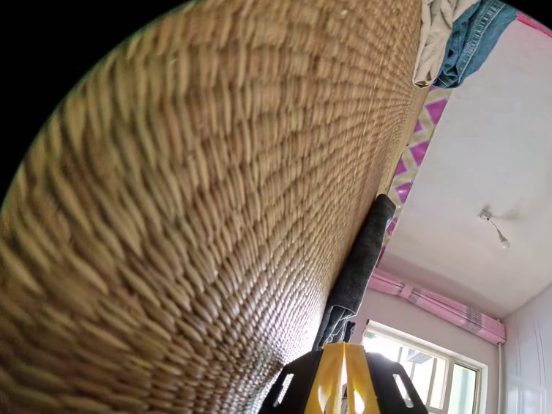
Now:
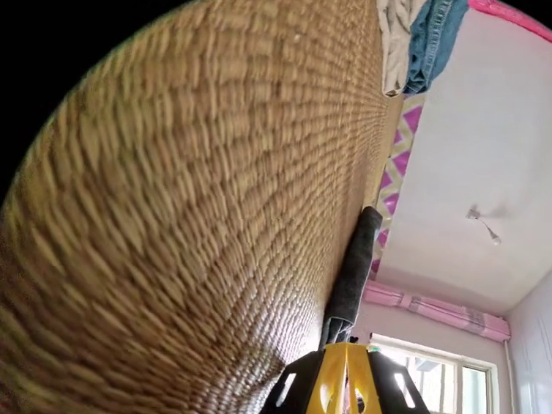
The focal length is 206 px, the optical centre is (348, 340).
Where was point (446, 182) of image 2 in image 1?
[463, 178]
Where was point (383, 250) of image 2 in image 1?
[389, 238]
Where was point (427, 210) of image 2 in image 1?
[439, 204]
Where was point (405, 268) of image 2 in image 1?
[409, 258]
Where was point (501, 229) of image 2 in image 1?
[510, 233]
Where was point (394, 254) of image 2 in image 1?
[400, 243]
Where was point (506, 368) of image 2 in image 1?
[497, 370]
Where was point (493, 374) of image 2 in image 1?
[483, 374]
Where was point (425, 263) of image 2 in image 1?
[430, 256]
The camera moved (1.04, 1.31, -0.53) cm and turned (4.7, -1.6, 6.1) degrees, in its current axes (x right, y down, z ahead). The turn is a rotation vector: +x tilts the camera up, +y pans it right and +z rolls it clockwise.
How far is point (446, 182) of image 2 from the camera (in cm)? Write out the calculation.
In image 1: (463, 178)
Lens distortion: too large to triangulate
Depth ≈ 155.0 cm
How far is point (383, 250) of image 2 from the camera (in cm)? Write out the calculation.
In image 1: (389, 238)
Lens distortion: too large to triangulate
Depth ≈ 249.8 cm
